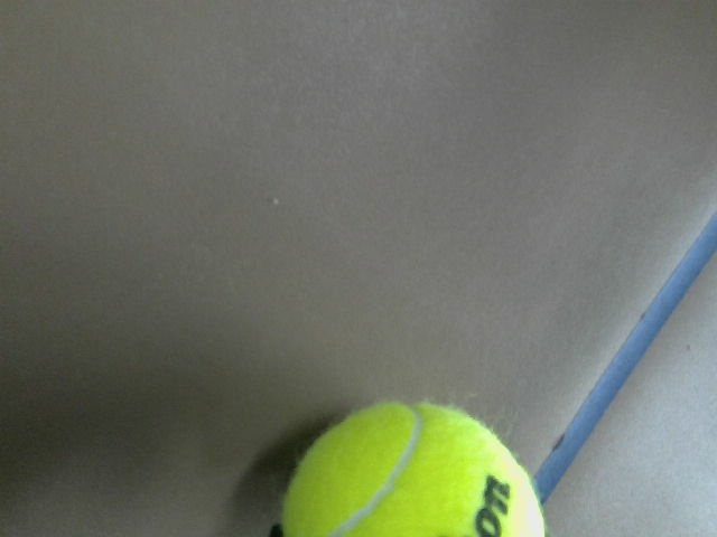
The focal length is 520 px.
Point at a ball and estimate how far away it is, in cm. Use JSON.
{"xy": [401, 470], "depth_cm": 12.7}
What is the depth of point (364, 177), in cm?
15.6
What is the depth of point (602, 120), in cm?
17.6
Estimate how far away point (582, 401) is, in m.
0.19
